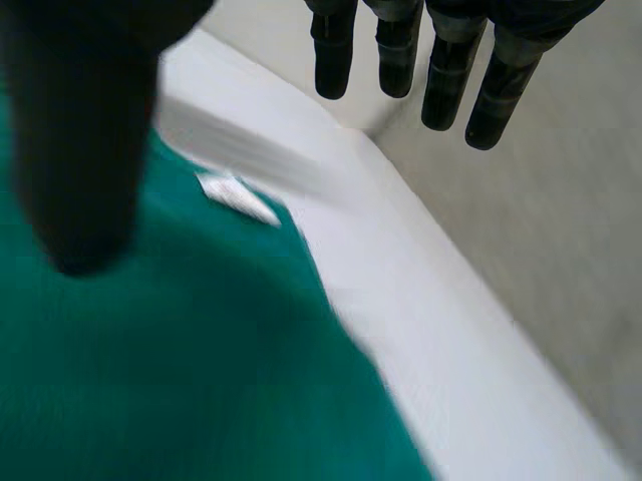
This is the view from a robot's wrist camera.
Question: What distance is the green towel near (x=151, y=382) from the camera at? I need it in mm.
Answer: 168

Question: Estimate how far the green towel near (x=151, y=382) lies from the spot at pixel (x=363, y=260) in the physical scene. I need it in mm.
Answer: 251

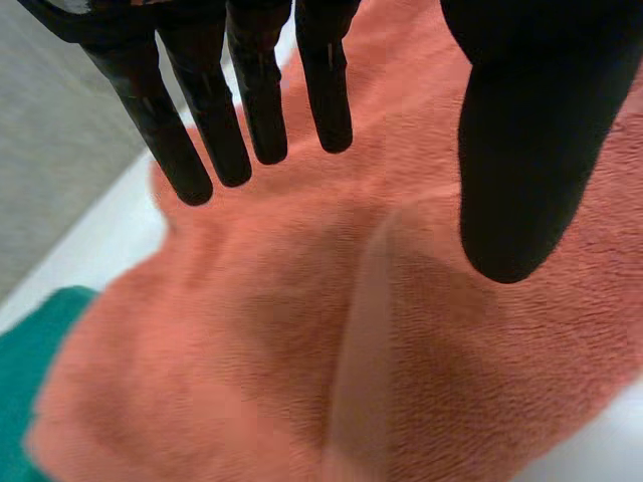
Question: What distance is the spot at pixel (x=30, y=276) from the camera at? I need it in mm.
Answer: 522

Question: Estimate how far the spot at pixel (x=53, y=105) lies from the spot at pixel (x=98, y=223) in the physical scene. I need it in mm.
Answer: 185

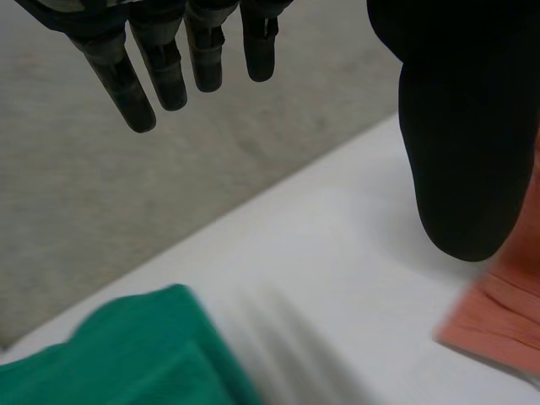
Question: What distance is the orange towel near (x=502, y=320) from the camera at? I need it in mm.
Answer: 229

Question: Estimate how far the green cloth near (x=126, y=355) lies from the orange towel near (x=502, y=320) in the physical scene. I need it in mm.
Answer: 367

